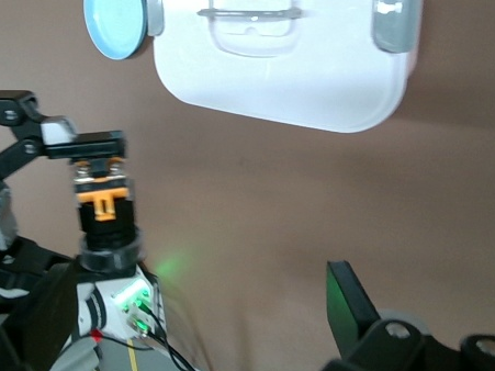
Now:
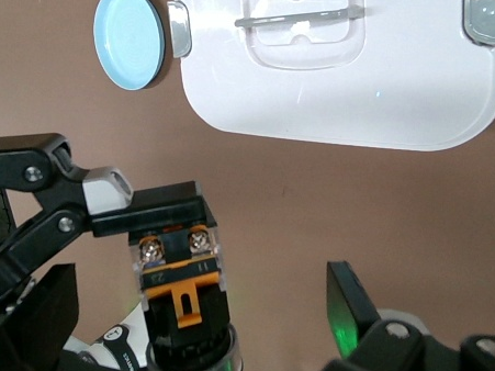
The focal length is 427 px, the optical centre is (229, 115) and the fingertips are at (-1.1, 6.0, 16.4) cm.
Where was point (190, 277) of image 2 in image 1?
[107, 189]
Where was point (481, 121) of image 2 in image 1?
[381, 112]
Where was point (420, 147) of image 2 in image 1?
[337, 129]
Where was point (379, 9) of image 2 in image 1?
[312, 12]
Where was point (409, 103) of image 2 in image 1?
[330, 92]
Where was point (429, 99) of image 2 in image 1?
[345, 90]
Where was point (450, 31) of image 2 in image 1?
[362, 37]
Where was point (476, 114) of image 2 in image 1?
[378, 106]
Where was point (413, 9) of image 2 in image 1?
[337, 16]
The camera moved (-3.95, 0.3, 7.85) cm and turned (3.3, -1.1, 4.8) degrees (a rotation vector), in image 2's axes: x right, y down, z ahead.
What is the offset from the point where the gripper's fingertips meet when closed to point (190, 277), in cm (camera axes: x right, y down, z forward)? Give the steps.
Match in image 1: (107, 189)
Lens distortion: small
With the camera's turn undone = (107, 189) rotated by (-3.3, 1.1, -4.8) degrees = (122, 224)
Parallax in x = 122 − 190 = -68 px
Pixels from centre = 122 − 229 = -107 px
Depth = (focal length × move right − pixels from centre × move ahead) / parallax = (427 × (-3.95) − (-107) × 7.85) / (-68) = (-1686.65 − (-839.95)) / (-68) = -846.7 / (-68) = 12.5 cm
Right of the camera = (x − centre x) × depth / focal length = (190 − 229) × 12.5 / 427 = -1.1 cm
Down from the camera = (y − centre y) × depth / focal length = (277 − 115) × 12.5 / 427 = 4.7 cm
From the fingertips = (right, down, depth) − fingertips = (-1.1, 4.7, 12.5) − (-1.1, 6.0, 16.4) = (0.0, -1.3, -3.9) cm
Is that point where the fingertips would close? maybe
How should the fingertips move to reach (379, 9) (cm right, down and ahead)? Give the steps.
Match in image 1: (312, 12)
Lens distortion: small
With the camera's turn undone = (312, 12) rotated by (-3.3, 1.1, -4.8) degrees = (312, 31)
Parallax in x = 312 − 379 = -67 px
Pixels from centre = 312 − 229 = 83 px
Depth = (focal length × move right − pixels from centre × move ahead) / parallax = (427 × (-3.95) − 83 × 7.85) / (-67) = (-1686.65 − 651.55) / (-67) = -2338.2 / (-67) = 34.9 cm
Right of the camera = (x − centre x) × depth / focal length = (379 − 229) × 34.9 / 427 = 12.3 cm
Down from the camera = (y − centre y) × depth / focal length = (9 − 115) × 34.9 / 427 = -8.7 cm
From the fingertips = (right, down, depth) − fingertips = (12.3, -8.7, 34.9) − (-1.1, 6.0, 16.4) = (13.4, -14.7, 18.5) cm
Is that point where the fingertips would close? no
